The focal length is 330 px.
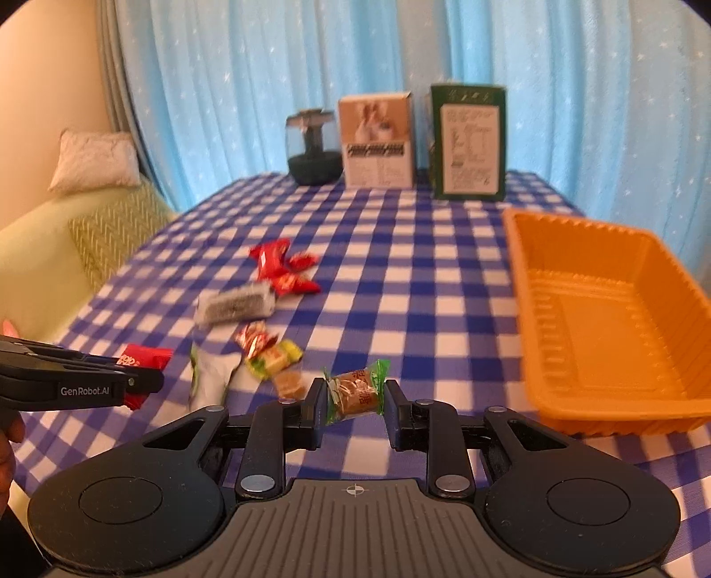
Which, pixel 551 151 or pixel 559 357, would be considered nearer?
pixel 559 357

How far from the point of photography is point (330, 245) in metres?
0.441

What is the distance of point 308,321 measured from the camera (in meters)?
0.322

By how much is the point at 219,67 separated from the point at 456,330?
115.5cm

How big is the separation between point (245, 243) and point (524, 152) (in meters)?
0.680

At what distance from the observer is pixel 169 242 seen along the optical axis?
533mm

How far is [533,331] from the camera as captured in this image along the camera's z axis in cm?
18.7

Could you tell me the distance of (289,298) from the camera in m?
0.355

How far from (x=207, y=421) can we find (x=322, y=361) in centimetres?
19.9

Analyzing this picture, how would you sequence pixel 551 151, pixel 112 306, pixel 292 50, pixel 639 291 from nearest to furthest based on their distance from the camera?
pixel 639 291, pixel 112 306, pixel 551 151, pixel 292 50

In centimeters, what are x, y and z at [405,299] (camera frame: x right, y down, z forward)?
(5.3, -0.6, 33.3)

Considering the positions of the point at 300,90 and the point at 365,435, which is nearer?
the point at 365,435

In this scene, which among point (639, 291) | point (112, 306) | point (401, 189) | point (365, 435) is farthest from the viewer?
point (401, 189)

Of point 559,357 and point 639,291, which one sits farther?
point 639,291

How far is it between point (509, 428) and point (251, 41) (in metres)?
1.176

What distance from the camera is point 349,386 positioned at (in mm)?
142

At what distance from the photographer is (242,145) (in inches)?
40.93

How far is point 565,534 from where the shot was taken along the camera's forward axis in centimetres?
3.7

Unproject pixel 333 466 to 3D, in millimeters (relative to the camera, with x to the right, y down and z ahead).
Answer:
(-13, 104, 198)

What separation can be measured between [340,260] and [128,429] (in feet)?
0.993

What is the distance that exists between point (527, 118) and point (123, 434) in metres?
0.921

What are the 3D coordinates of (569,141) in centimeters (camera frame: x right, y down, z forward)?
(55.6, -42.3, 64.5)

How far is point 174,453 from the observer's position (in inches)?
2.42
